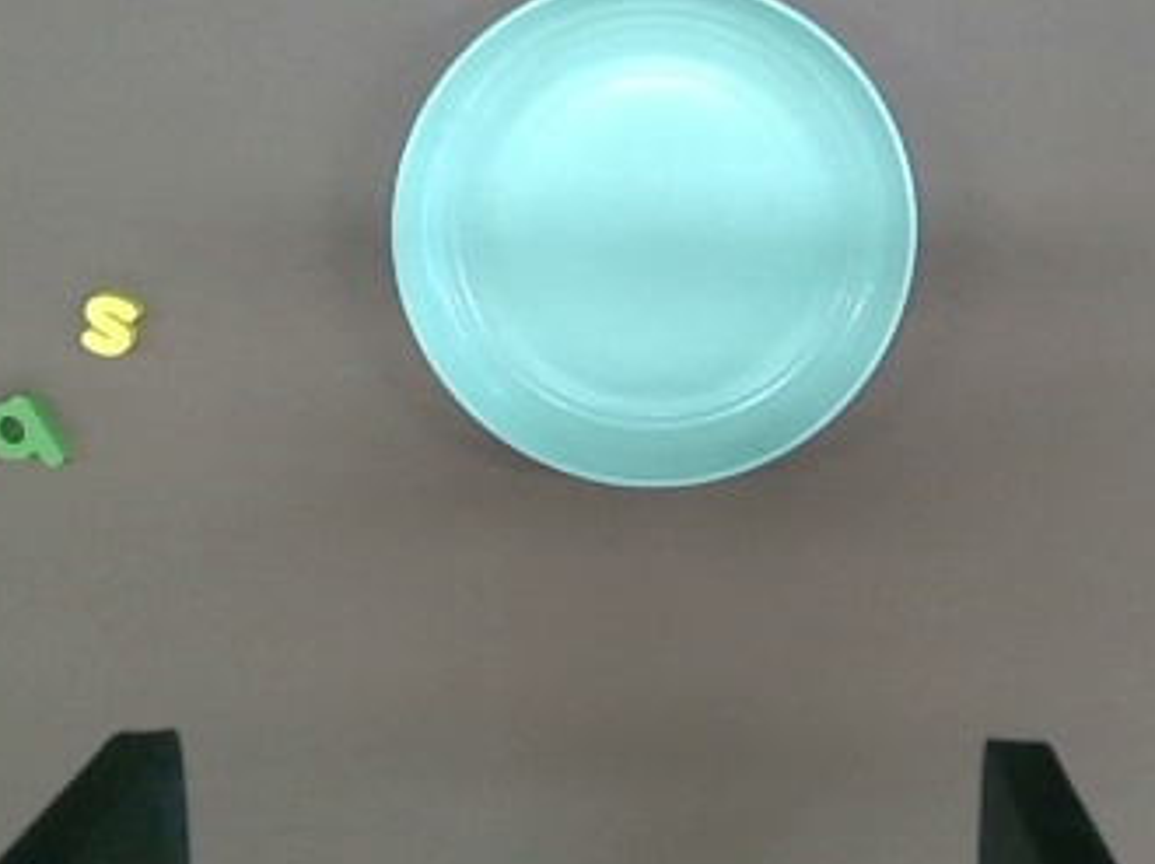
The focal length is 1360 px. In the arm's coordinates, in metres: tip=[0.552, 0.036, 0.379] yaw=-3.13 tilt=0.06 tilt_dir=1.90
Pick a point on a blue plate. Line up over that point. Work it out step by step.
Blue plate: at (652, 208)
Where the gripper would land: (633, 268)
Gap right in the picture ~ 0.007 m
Gap up in the picture ~ 0.024 m
Picture right, in the arm's axes = (cos(yaw), sin(yaw)) = (cos(-3.13), sin(-3.13)) = (-1.000, -0.012)
Picture up, in the arm's axes = (-sin(yaw), cos(yaw)) = (0.012, -1.000)
Move = gap right * picture right + gap up * picture up = 0.007 * (-1.000, -0.012) + 0.024 * (0.012, -1.000) = (-0.007, -0.024) m
Target = tip + move = (0.552, 0.036) + (-0.007, -0.024) = (0.545, 0.012) m
Length of the move = sqrt((-0.007)**2 + (-0.024)**2) = 0.025 m
Lined up before moving (within 0.02 m)? 0.025 >= 0.02, so no
